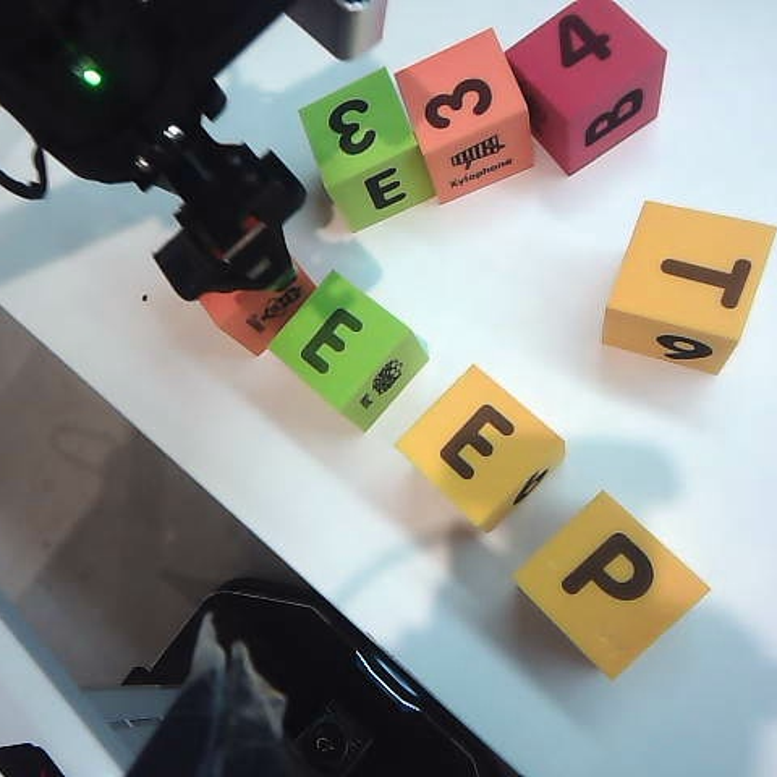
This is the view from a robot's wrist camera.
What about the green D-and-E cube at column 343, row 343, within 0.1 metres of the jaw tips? No.
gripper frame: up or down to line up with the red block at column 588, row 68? Up.
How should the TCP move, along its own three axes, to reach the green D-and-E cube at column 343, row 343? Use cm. 2.7 centimetres right / 8.0 centimetres down / 24.0 centimetres forward.
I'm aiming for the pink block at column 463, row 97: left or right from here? Right.
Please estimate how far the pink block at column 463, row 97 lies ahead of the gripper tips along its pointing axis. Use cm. 31.0 centimetres.
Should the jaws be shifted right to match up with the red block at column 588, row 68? Yes.
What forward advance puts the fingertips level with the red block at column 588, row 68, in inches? 11.8 inches.
